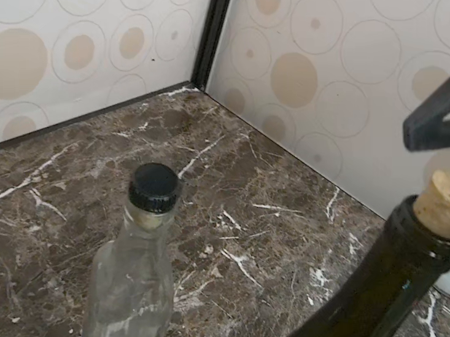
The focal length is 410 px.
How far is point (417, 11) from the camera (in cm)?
65.7
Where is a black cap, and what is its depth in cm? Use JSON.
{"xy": [156, 180], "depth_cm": 23.0}
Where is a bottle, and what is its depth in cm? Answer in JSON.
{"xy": [131, 285], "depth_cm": 25.4}
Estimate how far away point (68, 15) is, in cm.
62.8
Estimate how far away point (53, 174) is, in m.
0.590
